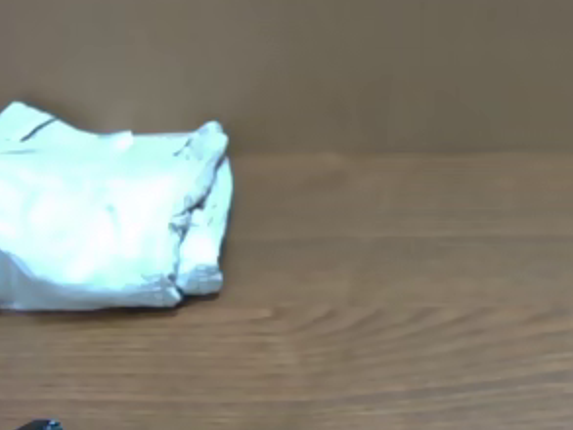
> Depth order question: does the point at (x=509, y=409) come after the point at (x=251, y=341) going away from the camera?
no
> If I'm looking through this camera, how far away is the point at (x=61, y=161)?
~57.7 centimetres
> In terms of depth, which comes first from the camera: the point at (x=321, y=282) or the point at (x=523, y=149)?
the point at (x=321, y=282)
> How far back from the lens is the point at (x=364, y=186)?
~55.7 centimetres
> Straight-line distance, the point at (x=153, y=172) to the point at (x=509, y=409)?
~32.8 centimetres
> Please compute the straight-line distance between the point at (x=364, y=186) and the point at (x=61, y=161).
~26.1 centimetres
